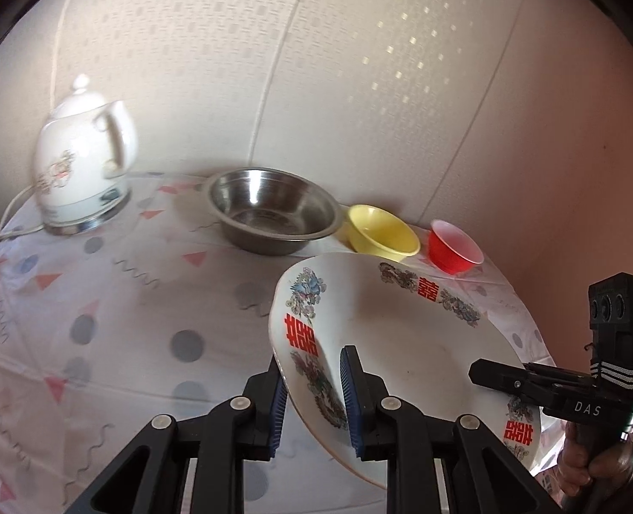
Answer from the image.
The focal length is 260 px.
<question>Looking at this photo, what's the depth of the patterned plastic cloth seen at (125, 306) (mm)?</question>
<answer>191</answer>
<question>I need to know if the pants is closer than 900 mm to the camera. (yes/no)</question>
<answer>Pants not found</answer>
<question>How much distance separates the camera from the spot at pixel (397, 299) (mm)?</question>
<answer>190</answer>
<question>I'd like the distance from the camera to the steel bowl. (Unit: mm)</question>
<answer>379</answer>
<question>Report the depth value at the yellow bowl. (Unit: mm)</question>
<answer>412</answer>
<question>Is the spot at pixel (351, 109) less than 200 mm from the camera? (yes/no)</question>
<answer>No</answer>
